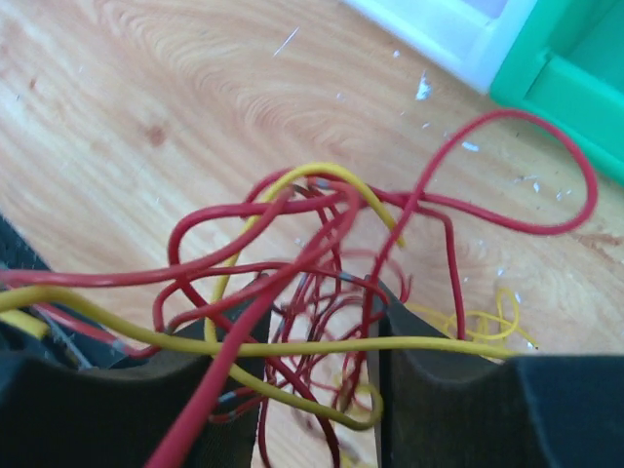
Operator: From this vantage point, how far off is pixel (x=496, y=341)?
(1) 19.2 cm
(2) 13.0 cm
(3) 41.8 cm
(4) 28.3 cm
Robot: (1)
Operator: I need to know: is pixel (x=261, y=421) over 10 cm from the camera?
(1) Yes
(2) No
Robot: (1)
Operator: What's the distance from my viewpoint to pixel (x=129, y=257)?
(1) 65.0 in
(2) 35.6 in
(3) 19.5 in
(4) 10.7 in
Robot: (4)
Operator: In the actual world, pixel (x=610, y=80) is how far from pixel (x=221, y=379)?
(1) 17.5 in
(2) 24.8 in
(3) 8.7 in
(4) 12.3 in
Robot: (3)
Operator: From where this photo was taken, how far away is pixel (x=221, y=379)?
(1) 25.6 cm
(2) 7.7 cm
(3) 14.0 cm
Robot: (2)
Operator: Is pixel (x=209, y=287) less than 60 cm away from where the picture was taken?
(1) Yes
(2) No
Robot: (1)
